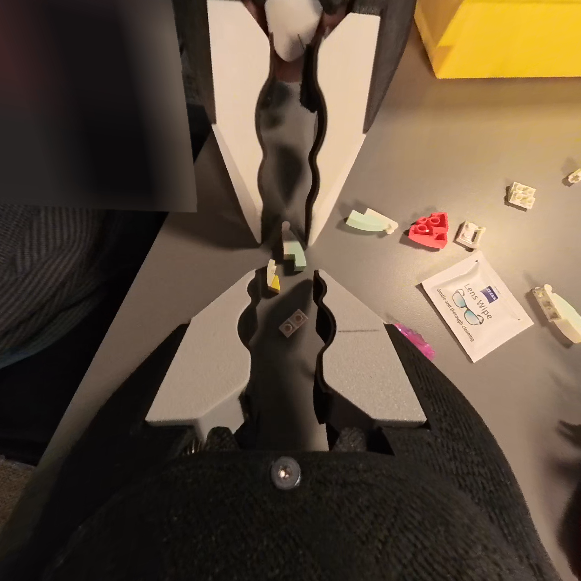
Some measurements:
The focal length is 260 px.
Input: Tell me the distance from the viewpoint to the surface at (377,69). In inches, please.
Output: 4.6 inches
Input: the depth at the surface at (302,500) (inches)?
Output: 1.8 inches
Input: Depth of the surface at (133,393) from the viewer (inches)?
Output: 2.7 inches
Input: how about the surface at (451,183), is it farther than 3.4 inches from the camera
Return a boolean.
Output: true
Input: Which is farther from the spot the photo was taken from, the surface at (279,435) or the surface at (539,299)?
Output: the surface at (539,299)
Input: So how far away from us is the surface at (376,178) in this picture (inches)?
Output: 7.3 inches
Input: In the actual world, the surface at (302,500) is how far from the surface at (451,183) (inches)?
Output: 8.5 inches
Input: Say how far the surface at (377,69) is from the surface at (376,178). In inches, please.
Output: 3.0 inches
